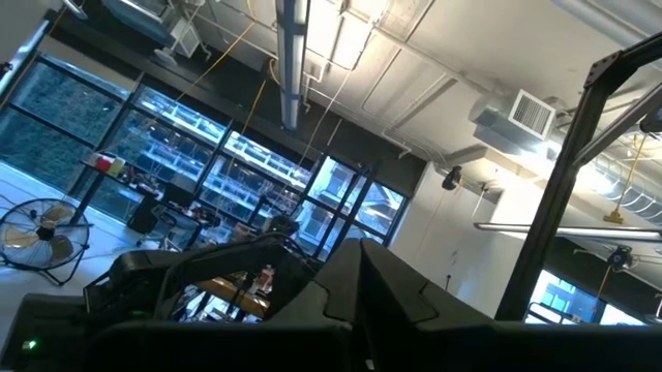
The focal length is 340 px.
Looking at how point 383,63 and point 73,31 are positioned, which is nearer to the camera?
point 383,63

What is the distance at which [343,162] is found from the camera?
4.677m

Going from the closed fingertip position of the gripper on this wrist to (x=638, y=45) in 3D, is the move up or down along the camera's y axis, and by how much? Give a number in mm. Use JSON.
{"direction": "up", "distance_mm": 274}

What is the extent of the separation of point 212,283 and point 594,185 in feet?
9.531

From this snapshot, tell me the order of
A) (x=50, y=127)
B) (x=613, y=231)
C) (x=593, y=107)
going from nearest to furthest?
1. (x=593, y=107)
2. (x=613, y=231)
3. (x=50, y=127)

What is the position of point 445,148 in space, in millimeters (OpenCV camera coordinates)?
(1408, -516, 4206)

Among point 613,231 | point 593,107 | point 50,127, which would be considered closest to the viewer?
point 593,107

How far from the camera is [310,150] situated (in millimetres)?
4655

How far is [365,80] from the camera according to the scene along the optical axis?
3.691 m

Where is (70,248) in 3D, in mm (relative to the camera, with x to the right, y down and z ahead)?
(-2228, 504, 2814)

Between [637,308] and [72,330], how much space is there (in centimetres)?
582.2

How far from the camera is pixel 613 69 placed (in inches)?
24.78

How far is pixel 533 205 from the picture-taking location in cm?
384.7

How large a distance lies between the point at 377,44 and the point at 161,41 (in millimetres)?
2904

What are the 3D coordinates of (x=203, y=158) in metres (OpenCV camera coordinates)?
(-1.734, -0.409, 4.461)

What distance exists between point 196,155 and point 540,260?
176.08 inches

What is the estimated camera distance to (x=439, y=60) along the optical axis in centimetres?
284.2

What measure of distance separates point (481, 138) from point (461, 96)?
0.478 metres

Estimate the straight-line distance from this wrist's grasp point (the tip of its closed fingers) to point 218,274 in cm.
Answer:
42.4

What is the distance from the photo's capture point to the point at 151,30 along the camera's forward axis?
405.3 cm

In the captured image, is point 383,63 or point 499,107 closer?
point 499,107

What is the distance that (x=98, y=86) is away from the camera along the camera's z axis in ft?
14.479

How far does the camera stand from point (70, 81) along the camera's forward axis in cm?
435.3

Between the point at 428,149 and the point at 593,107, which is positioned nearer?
the point at 593,107

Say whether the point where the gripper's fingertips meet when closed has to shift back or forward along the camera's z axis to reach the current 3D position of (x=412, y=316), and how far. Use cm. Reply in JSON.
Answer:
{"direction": "back", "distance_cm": 4.9}

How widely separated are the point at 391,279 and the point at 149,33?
5.243 meters

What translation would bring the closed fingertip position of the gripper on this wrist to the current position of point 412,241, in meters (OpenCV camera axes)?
(1.013, 0.656, 4.235)
